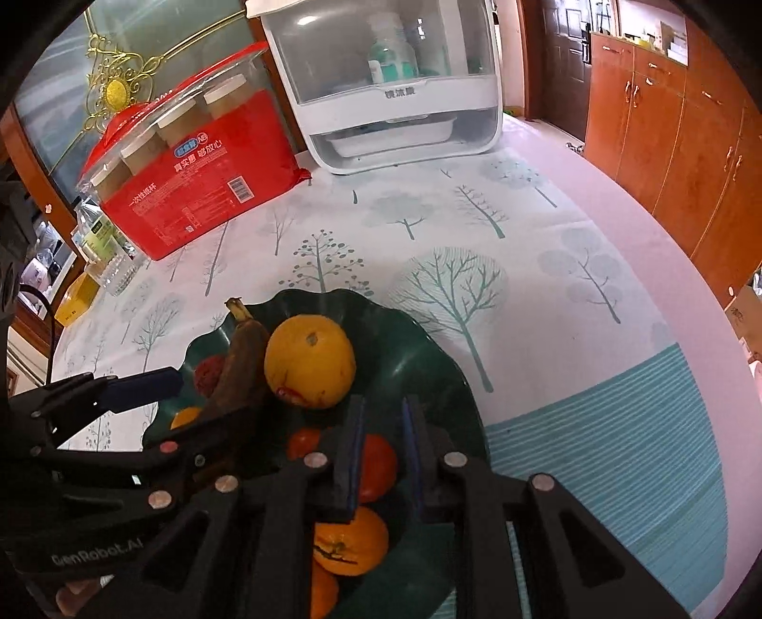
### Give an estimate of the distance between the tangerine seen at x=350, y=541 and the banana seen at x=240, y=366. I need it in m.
0.120 meters

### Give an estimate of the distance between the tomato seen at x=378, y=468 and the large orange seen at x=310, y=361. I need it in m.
0.062 meters

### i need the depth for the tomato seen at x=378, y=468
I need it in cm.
12.9 centimeters

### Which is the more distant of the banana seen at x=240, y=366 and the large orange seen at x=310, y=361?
The banana

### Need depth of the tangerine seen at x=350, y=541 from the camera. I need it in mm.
102 millimeters

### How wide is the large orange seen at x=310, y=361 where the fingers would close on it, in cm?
4.9 centimeters

